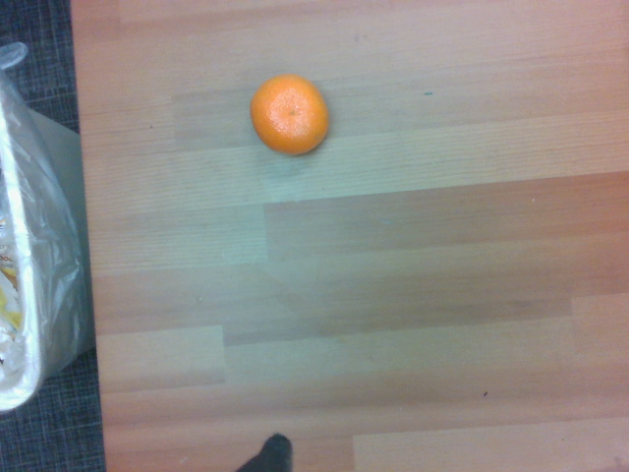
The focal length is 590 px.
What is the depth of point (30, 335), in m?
0.412
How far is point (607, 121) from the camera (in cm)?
43.6
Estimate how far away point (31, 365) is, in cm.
41.0
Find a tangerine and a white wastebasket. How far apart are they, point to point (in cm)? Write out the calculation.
Tangerine: at (288, 114), depth ~ 40.8 cm
White wastebasket: at (25, 285), depth ~ 41.2 cm
Gap across the image ~ 21.5 cm
Depth gap = 41.2 - 40.8 = 0.4 cm
Distance = sqrt(gap across the image**2 + depth gap**2) = sqrt(21.5**2 + 0.4**2) = 21.5 cm
